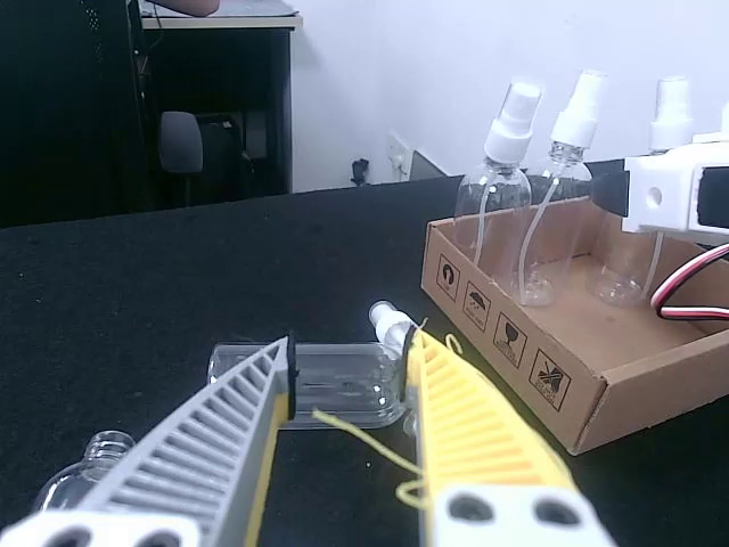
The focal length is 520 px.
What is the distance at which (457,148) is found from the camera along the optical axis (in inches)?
48.91

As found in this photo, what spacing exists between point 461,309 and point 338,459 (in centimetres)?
12.3

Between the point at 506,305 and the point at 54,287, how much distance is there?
11.41 inches

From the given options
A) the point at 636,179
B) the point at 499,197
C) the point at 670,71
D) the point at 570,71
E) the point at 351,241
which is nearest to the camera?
the point at 636,179

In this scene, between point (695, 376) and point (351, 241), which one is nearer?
point (695, 376)

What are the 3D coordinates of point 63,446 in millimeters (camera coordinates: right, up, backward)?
(-137, -85, -248)

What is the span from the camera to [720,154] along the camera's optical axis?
21.5 centimetres

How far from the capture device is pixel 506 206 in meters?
0.305

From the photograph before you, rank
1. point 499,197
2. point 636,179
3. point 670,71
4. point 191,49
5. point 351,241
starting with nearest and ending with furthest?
point 636,179, point 499,197, point 351,241, point 670,71, point 191,49

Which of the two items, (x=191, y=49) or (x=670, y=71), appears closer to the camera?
(x=670, y=71)

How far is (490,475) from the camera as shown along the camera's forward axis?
87 millimetres

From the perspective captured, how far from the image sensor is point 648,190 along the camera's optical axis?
241 mm

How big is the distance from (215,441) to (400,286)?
10.97 inches

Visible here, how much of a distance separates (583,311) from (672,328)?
55 mm

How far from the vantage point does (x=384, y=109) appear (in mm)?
1559

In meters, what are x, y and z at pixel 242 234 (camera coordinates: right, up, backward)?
(-0.087, 0.027, -0.414)

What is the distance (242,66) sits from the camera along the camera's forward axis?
1518 mm

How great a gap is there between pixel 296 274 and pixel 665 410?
23.7 centimetres

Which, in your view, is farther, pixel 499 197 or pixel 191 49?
pixel 191 49

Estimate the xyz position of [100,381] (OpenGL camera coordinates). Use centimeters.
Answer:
(-13.6, -6.1, -28.2)

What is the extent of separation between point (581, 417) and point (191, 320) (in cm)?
22.6

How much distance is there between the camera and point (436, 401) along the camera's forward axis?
107 millimetres

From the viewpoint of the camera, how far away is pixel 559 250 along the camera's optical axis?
350 millimetres
